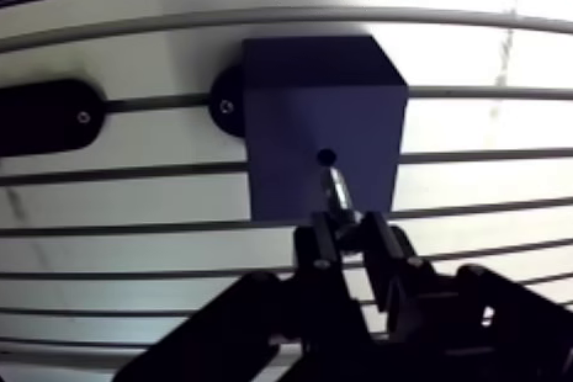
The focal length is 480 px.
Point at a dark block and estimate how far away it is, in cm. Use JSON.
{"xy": [325, 89], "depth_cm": 20.2}
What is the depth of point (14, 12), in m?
0.236
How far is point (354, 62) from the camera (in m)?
0.225
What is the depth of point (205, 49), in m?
0.260
